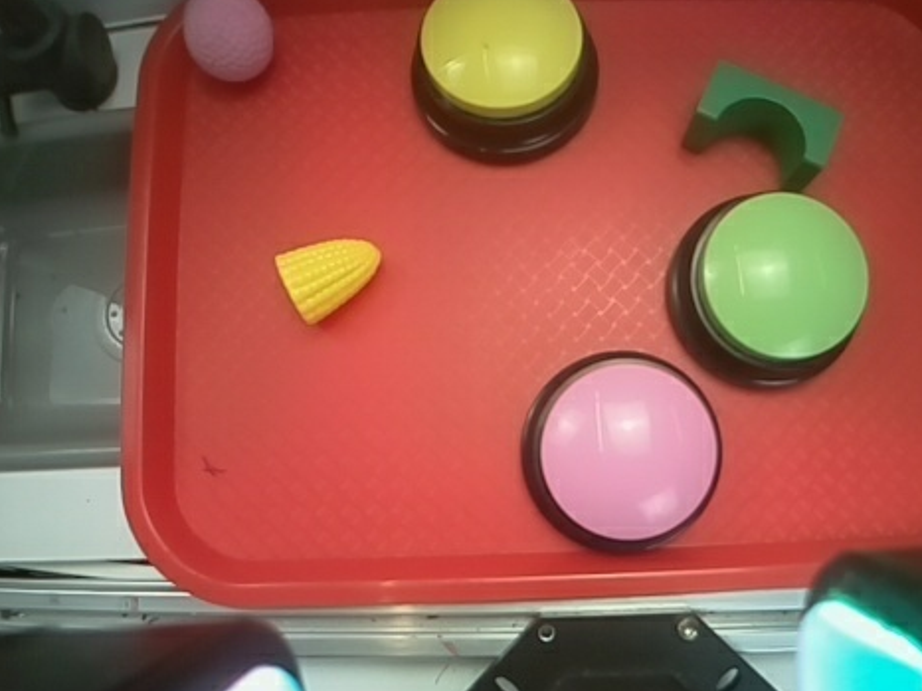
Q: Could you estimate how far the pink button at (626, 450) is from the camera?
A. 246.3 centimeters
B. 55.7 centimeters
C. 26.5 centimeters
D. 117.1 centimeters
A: C
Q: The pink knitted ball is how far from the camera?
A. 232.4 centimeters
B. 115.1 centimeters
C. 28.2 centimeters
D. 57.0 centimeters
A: C
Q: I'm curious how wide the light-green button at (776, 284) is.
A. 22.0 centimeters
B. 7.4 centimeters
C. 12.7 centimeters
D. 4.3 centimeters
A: B
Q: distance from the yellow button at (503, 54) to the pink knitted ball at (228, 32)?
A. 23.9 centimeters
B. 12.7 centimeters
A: B
